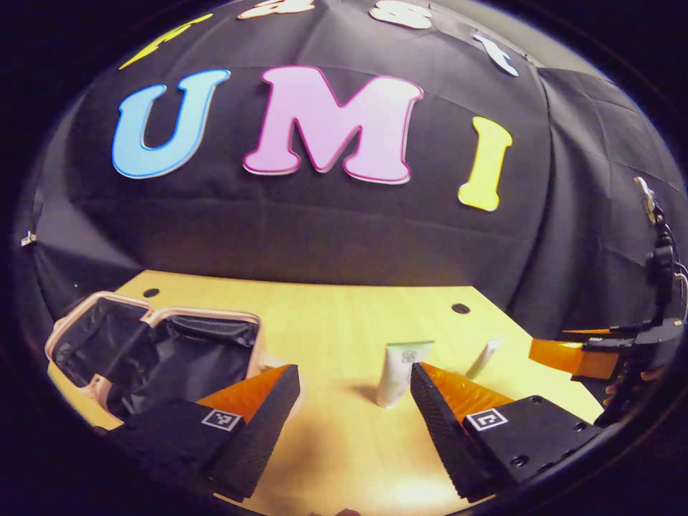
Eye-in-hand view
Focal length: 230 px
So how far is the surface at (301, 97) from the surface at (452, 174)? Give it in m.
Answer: Roughly 0.331 m.
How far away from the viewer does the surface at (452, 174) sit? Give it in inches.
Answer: The camera is 15.7 in from the surface at (452, 174).
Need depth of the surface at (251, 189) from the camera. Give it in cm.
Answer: Its depth is about 37.6 cm.
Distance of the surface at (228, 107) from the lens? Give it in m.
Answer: The camera is 0.282 m from the surface at (228, 107).
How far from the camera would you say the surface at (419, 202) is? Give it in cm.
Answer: The surface at (419, 202) sits about 42.6 cm away.
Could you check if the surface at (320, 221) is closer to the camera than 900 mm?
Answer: Yes
